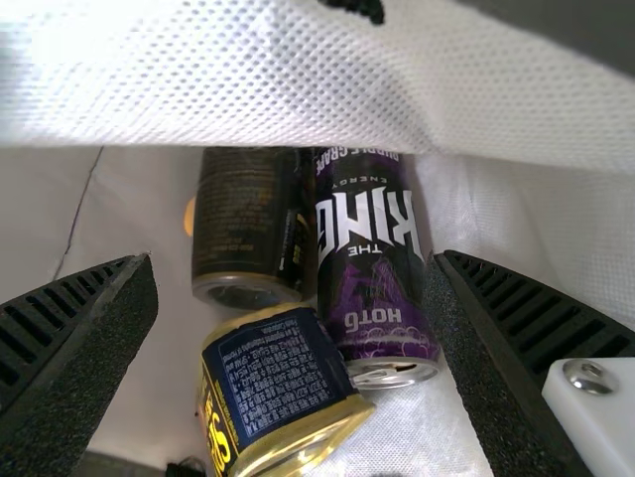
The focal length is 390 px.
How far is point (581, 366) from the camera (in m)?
0.063
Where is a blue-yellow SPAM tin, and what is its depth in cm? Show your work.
Location: (273, 383)
Endpoints: (205, 435), (339, 352)
Apparent size = √((339 − 205)² + (435 − 352)²) = 158 px
Physical size ≈ 6.5 cm
Depth = focal length × physical size / apparent size = 390 × 6.5 / 158 = 16.0 cm
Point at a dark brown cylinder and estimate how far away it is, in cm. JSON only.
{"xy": [242, 224], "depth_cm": 21.2}
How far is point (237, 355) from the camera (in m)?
0.158
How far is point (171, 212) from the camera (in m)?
0.276
